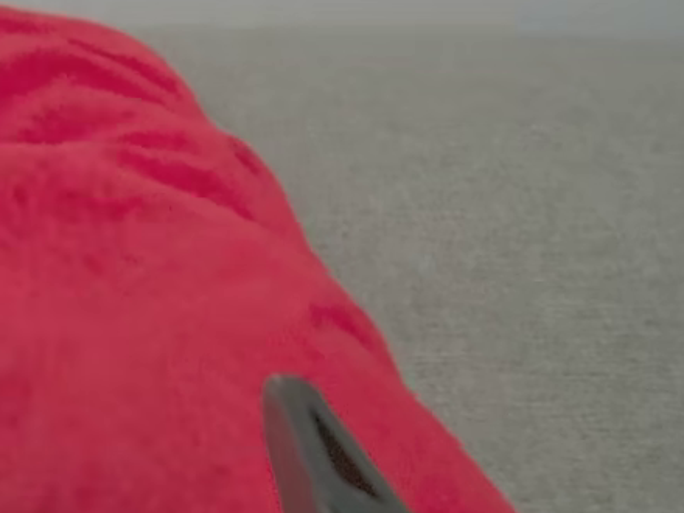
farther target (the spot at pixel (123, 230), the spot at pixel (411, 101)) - The spot at pixel (411, 101).
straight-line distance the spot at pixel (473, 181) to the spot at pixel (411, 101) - 46 mm.
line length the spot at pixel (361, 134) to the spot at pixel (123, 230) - 117 mm.
